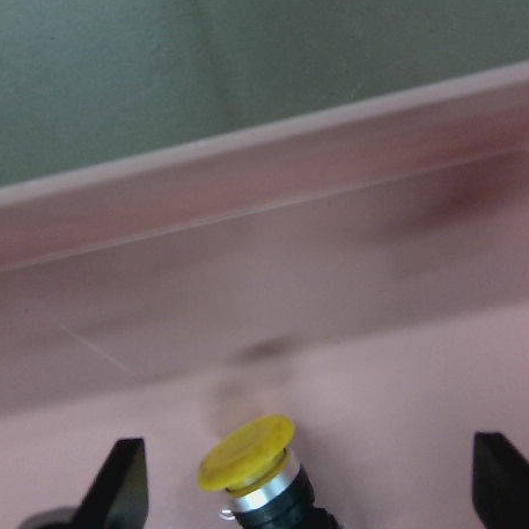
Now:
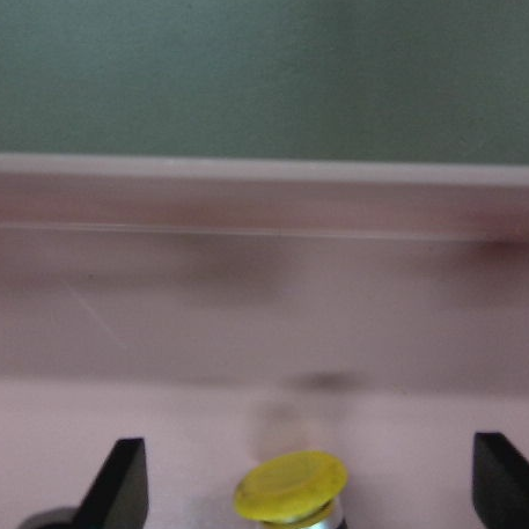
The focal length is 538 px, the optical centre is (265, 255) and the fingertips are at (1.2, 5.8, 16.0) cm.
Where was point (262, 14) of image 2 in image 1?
[121, 28]
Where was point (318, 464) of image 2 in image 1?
[267, 426]
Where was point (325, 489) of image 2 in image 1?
[271, 446]
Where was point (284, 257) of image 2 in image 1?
[209, 243]
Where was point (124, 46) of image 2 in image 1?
[2, 91]
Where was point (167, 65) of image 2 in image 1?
[46, 98]
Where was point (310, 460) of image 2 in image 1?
[261, 424]
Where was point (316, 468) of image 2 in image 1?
[265, 430]
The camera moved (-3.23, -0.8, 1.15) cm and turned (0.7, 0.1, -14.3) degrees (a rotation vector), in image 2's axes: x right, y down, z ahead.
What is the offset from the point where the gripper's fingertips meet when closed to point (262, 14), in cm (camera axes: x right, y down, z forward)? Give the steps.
Match in image 1: (121, 28)
Lens distortion: small
Without the rotation = (121, 28) rotated by (-0.7, -0.1, 14.3) degrees = (180, 7)
Disparity in x = 180 - 262 = -82 px
Pixels from centre = 180 - 265 = -85 px
Depth = (focal length * move right - pixels from centre * move ahead) / disparity = (538 * (-3.23) - (-85) * 1.15) / (-82) = (-1737.74 - (-97.75)) / (-82) = -1639.99 / (-82) = 20.0 cm
Right of the camera = (x - centre x) * depth / focal length = (262 - 265) * 20.0 / 538 = -0.1 cm
Down from the camera = (y - centre y) * depth / focal length = (14 - 255) * 20.0 / 538 = -9.0 cm
Offset = (right, down, depth) - fingertips = (-0.1, -9.0, 20.0) - (1.2, 5.8, 16.0) = (-1.3, -14.8, 4.0) cm
Would the fingertips close on that exact spot? no
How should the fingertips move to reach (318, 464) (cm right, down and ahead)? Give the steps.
Match in image 1: (267, 426)
Lens distortion: small
Without the rotation = (267, 426) rotated by (-0.7, -0.1, 14.3) degrees = (223, 428)
Disparity in x = 223 - 318 = -95 px
Pixels from centre = 223 - 265 = -42 px
Depth = (focal length * move right - pixels from centre * move ahead) / disparity = (538 * (-3.23) - (-42) * 1.15) / (-95) = (-1737.74 - (-48.3)) / (-95) = -1689.44 / (-95) = 17.8 cm
Right of the camera = (x - centre x) * depth / focal length = (318 - 265) * 17.8 / 538 = 1.8 cm
Down from the camera = (y - centre y) * depth / focal length = (464 - 255) * 17.8 / 538 = 6.9 cm
Offset = (right, down, depth) - fingertips = (1.8, 6.9, 17.8) - (1.2, 5.8, 16.0) = (0.6, 1.1, 1.8) cm
Would the fingertips close on that exact spot? no
